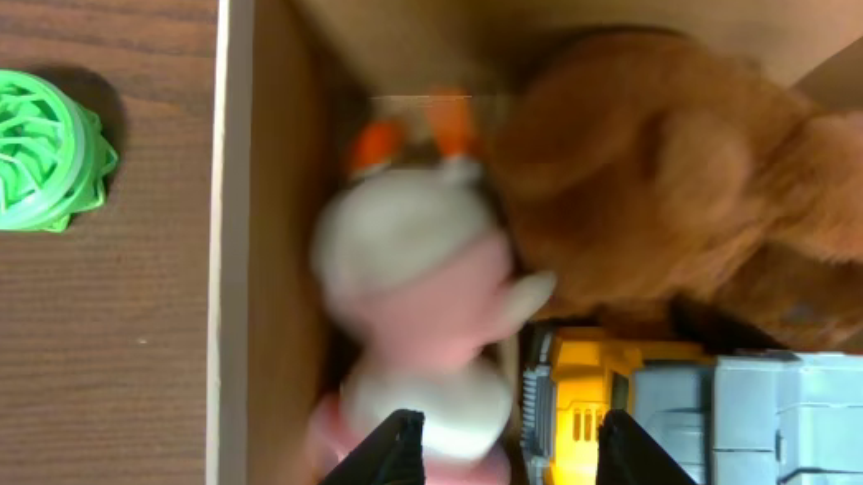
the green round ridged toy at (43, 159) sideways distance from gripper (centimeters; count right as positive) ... -15
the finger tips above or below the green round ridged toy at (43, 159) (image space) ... below
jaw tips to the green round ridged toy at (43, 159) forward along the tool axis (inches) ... 4
